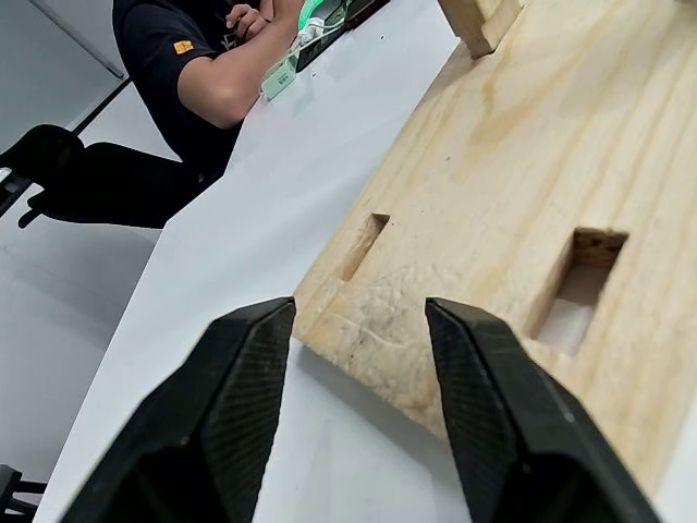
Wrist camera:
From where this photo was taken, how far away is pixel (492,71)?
18.1 cm

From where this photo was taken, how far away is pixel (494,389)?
5.7 cm

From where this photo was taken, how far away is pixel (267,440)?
7.7 cm

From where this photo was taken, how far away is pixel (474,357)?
6.4 cm

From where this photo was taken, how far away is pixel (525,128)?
14.5 cm

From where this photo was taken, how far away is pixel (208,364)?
6.1 cm

